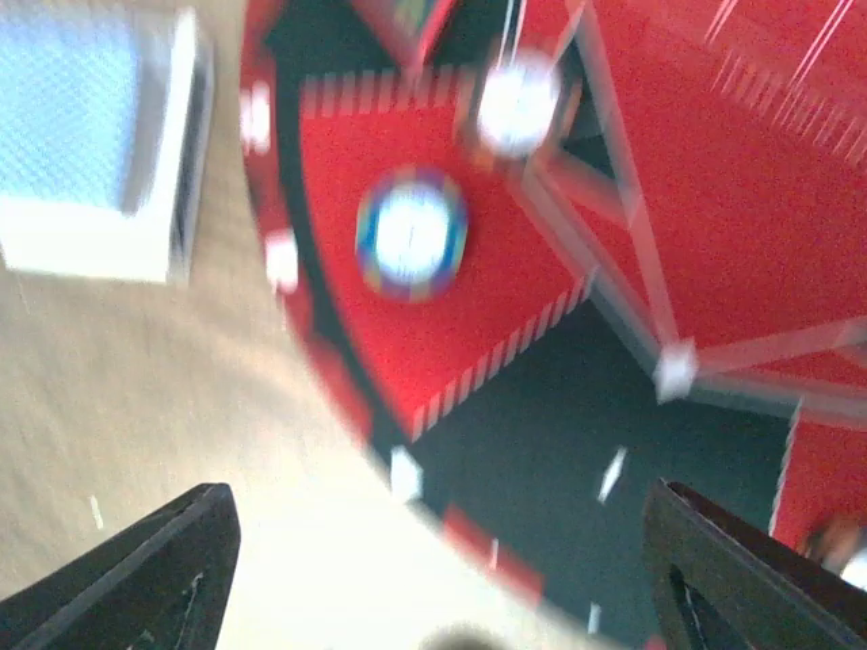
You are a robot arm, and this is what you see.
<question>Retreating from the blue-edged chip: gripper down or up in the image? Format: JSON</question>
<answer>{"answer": "down"}</answer>
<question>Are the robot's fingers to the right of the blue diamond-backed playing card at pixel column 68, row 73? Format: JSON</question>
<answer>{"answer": true}</answer>
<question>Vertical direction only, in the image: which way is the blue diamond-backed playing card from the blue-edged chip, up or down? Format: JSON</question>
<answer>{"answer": "up"}</answer>
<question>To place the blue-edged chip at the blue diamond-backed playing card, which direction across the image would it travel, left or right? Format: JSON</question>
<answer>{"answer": "left"}</answer>
